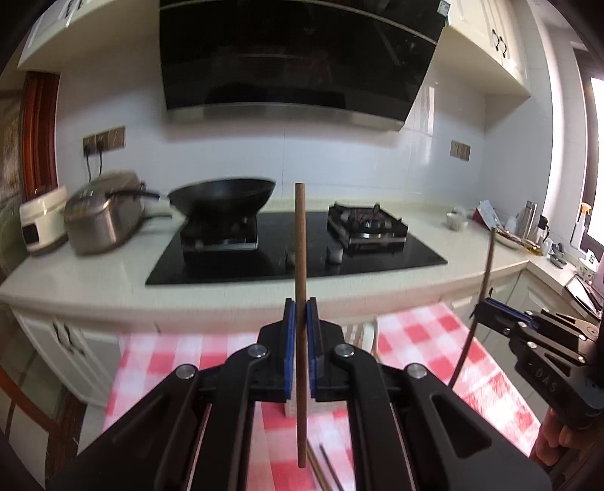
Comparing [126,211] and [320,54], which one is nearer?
[320,54]

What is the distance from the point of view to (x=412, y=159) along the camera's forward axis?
98.1cm

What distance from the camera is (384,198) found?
1046 mm

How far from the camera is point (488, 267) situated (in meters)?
0.146

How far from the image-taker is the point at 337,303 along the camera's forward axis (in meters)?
0.451

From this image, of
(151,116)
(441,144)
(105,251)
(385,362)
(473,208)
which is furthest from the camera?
(473,208)

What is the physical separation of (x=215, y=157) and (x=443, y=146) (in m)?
1.108

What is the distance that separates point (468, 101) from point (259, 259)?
1403mm

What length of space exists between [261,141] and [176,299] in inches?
26.50

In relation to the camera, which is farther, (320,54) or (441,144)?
(441,144)

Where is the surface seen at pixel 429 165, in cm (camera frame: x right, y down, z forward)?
(65.6, -42.6, 101.0)

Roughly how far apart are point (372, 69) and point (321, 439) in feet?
3.177

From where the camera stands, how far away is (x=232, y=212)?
54.4 cm

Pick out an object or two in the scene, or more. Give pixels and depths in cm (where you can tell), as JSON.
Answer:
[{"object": "brown chopstick", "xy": [301, 264], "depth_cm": 12.6}, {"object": "red-checked desk", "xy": [423, 329], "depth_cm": 48.2}, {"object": "black hob", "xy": [264, 257], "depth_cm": 56.8}, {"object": "white basket", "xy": [362, 332], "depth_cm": 32.0}, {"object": "black wok", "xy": [223, 193]}]

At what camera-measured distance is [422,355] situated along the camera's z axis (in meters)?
0.411

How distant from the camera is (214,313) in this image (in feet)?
1.324

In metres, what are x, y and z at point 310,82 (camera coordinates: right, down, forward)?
(0.030, -0.541, 0.619)

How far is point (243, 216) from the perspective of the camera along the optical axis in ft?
1.932
